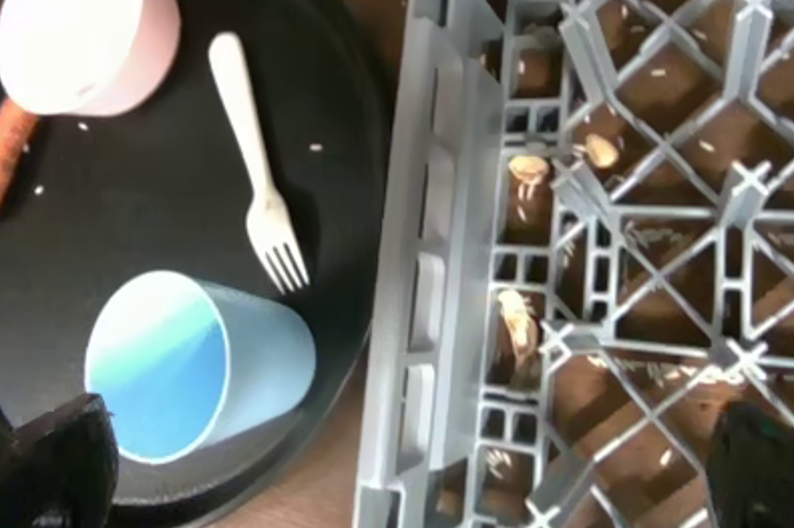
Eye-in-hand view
From fingertips to the light-blue cup, what's the distance, in cm? Number only.
Answer:
24.3
